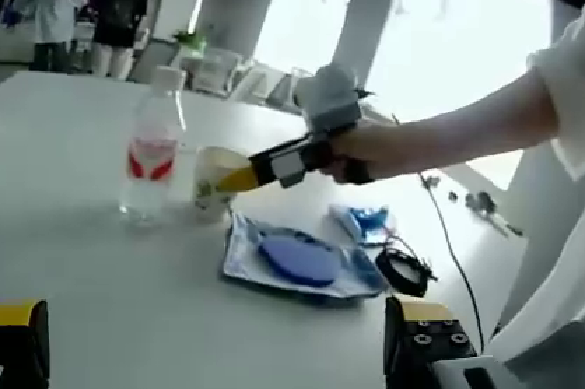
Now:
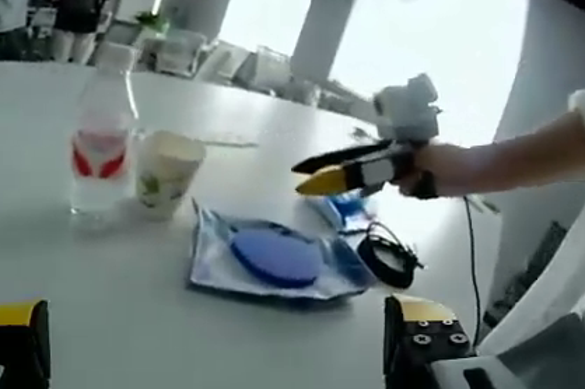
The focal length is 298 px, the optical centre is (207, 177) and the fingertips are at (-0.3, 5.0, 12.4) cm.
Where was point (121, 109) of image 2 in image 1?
[170, 123]
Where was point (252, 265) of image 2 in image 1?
[277, 264]
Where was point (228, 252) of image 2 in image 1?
[256, 252]
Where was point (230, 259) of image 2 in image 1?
[257, 258]
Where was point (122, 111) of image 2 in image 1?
[171, 124]
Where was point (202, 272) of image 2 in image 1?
[233, 266]
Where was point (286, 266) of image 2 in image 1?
[307, 268]
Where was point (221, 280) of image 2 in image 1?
[249, 274]
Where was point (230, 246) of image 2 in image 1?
[258, 248]
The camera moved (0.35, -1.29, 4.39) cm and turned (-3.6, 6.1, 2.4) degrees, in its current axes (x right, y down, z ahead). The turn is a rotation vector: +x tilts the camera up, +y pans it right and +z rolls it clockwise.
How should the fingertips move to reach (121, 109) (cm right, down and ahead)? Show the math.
Match in image 1: (170, 123)
Lens distortion: too large to triangulate
Depth ≈ 23.3 cm
Right of the camera ≈ -7.1 cm
Down from the camera ≈ -5.5 cm
Offset = (right, down, depth) − fingertips = (-7.1, -5.5, 23.3) − (-0.3, 5.0, 12.4) = (-6.8, -10.5, 10.9) cm
Between the fingers? no
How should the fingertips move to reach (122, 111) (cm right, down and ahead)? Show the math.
Match in image 1: (171, 124)
Lens distortion: too large to triangulate
Depth ≈ 23.4 cm
Right of the camera ≈ -7.0 cm
Down from the camera ≈ -5.4 cm
Offset = (right, down, depth) − fingertips = (-7.0, -5.4, 23.4) − (-0.3, 5.0, 12.4) = (-6.7, -10.4, 11.0) cm
Between the fingers? no
